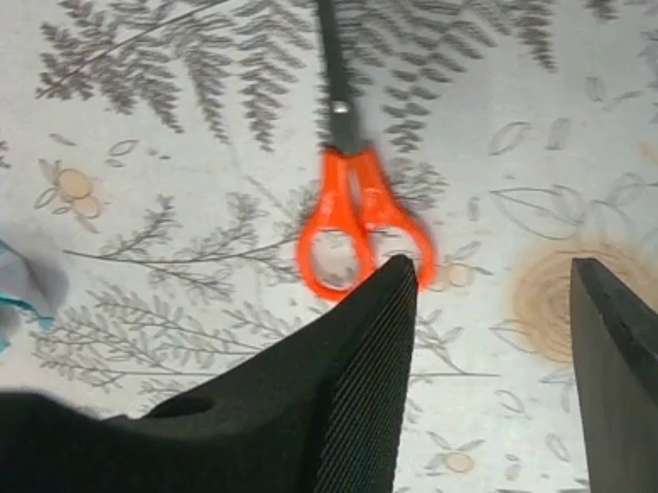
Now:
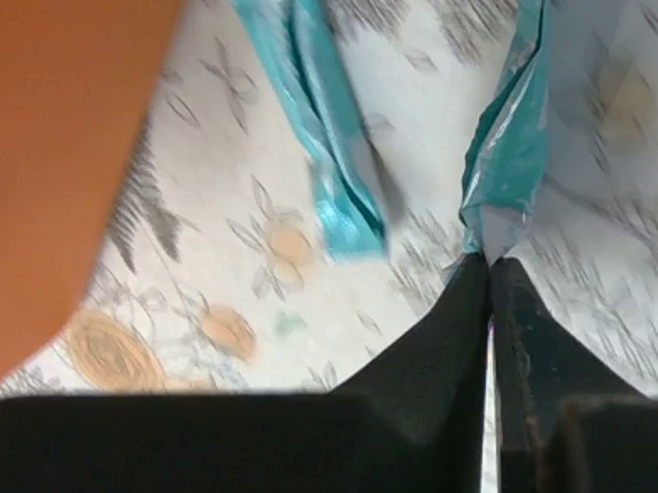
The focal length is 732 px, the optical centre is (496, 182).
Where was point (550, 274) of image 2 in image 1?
[115, 310]
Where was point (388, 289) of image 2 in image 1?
[42, 369]
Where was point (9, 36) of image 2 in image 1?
out of view
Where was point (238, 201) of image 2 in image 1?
out of view
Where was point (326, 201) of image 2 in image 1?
out of view
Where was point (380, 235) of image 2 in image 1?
out of view
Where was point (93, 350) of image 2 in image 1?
out of view
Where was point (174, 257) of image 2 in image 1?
out of view
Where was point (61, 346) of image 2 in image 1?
out of view
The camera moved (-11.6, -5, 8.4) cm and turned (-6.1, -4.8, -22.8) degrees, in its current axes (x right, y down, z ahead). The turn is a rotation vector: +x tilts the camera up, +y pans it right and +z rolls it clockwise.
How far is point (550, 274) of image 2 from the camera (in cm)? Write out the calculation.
In image 1: (115, 310)
Lens distortion: small
Without the rotation = (115, 310) rotated by (6.1, 4.8, 22.8) degrees = (185, 91)
Shift in x = 185 - 550 = -365 px
Pixels from centre = 185 - 496 = -311 px
Depth = (focal length × move right - pixels from centre × move ahead) / shift = (732 × (-11.6) - (-311) × 8.4) / (-365) = (-8491.2 - (-2612.4)) / (-365) = -5878.8 / (-365) = 16.1 cm
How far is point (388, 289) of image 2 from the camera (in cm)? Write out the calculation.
In image 1: (42, 369)
Lens distortion: small
Without the rotation = (42, 369) rotated by (6.1, 4.8, 22.8) degrees = (105, 116)
Shift in x = 105 - 388 = -283 px
Pixels from centre = 105 - 496 = -391 px
Depth = (focal length × move right - pixels from centre × move ahead) / shift = (732 × (-11.6) - (-391) × 8.4) / (-283) = (-8491.2 - (-3284.4)) / (-283) = -5206.8 / (-283) = 18.4 cm
